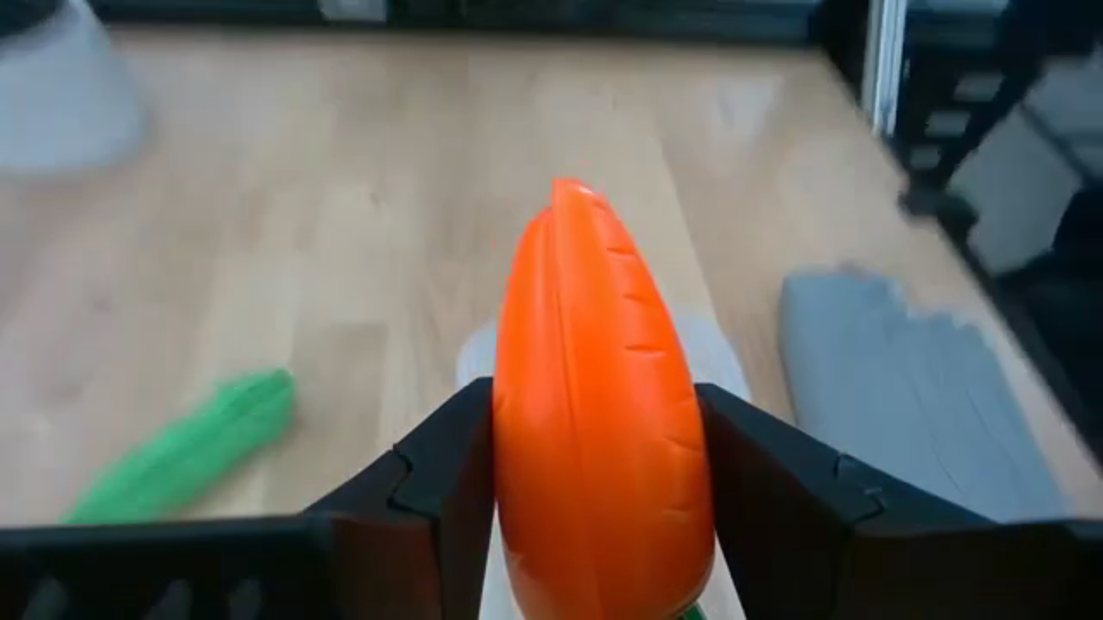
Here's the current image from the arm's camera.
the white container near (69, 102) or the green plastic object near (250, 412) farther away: the white container
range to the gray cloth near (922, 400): 288 millimetres
